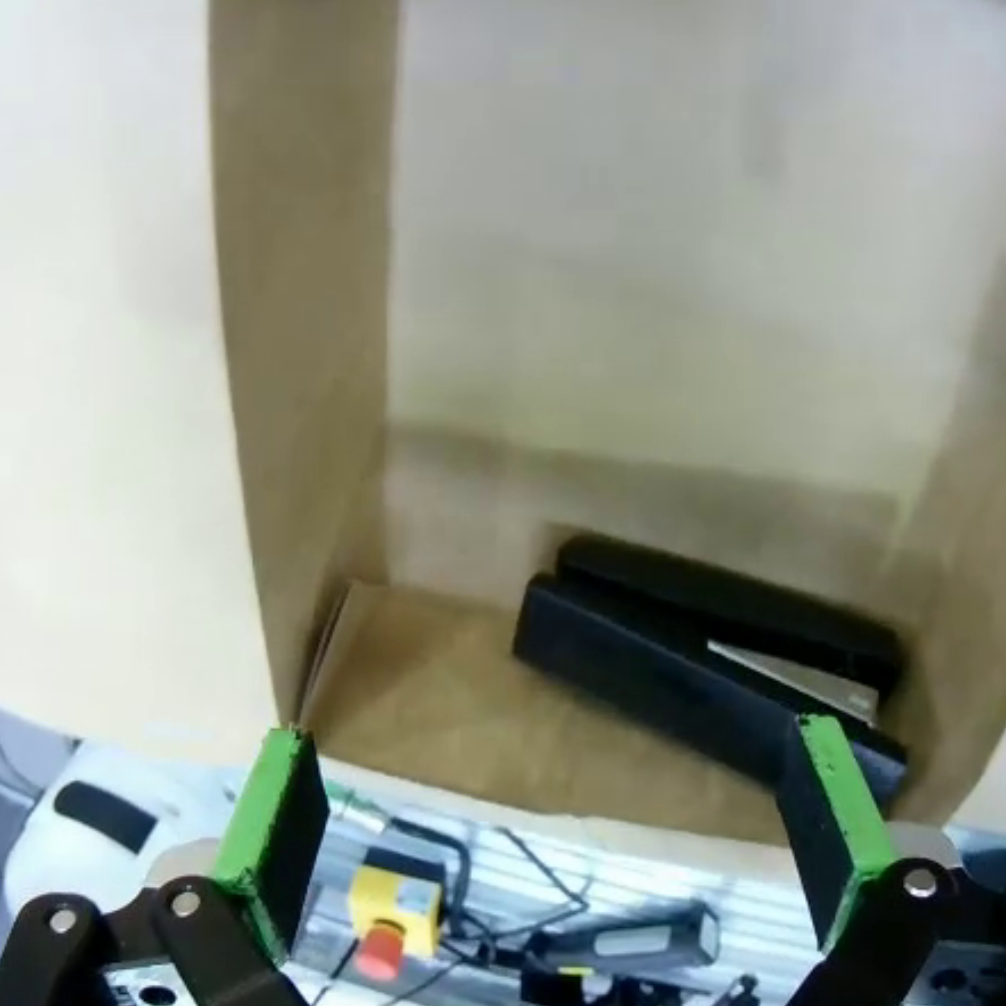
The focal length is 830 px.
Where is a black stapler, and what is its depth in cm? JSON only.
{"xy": [713, 656], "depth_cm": 23.5}
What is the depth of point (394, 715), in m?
0.240
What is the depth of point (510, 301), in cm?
22.1
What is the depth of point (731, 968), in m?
0.688
